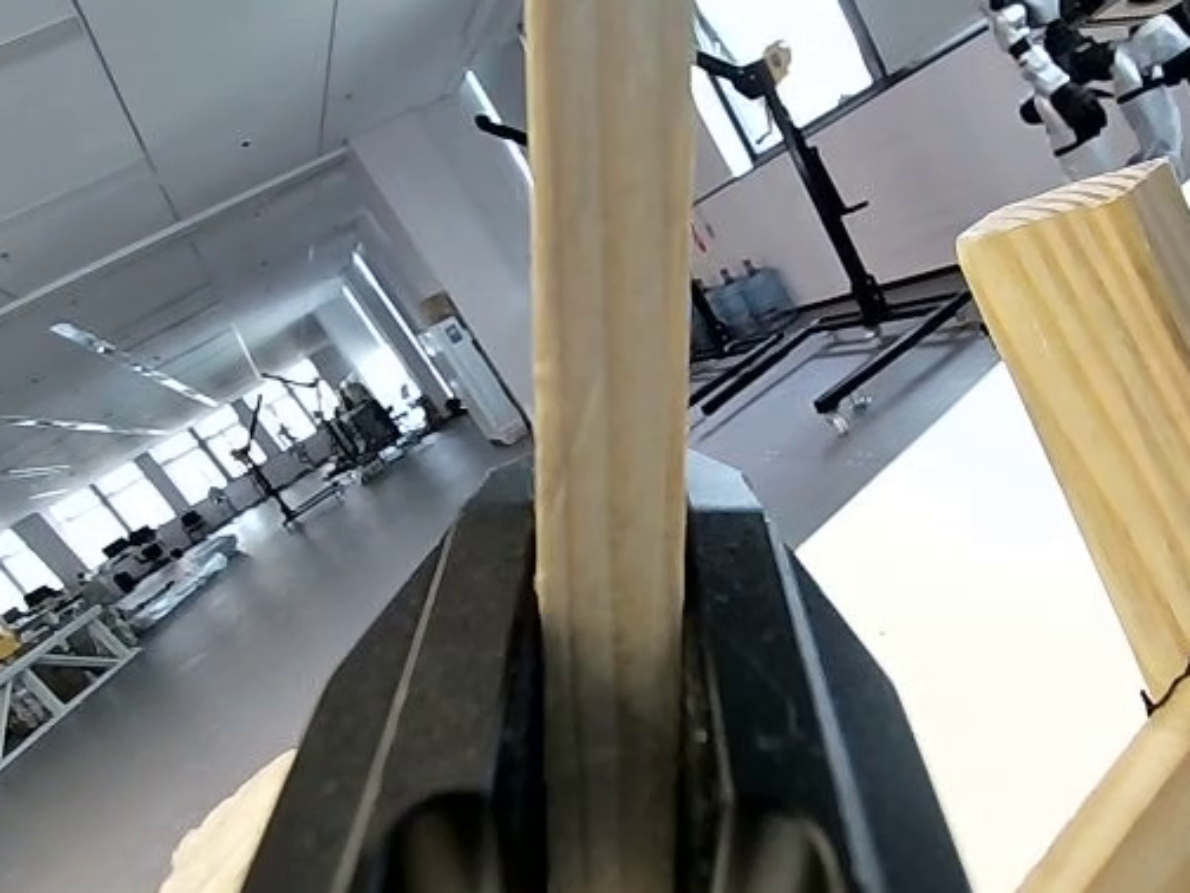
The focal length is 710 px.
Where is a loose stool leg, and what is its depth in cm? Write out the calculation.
Location: (610, 140)
Opposite edges: (532, 354), (685, 354)
Span in pixels = 685 - 532 = 153 px
Actual span ≈ 1.3 cm
Depth = focal length * actual span / span in pixels = 710 * 1.3 / 153 = 6.0 cm
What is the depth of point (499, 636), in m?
0.059
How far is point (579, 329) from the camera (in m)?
0.059
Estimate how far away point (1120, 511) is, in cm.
14.2
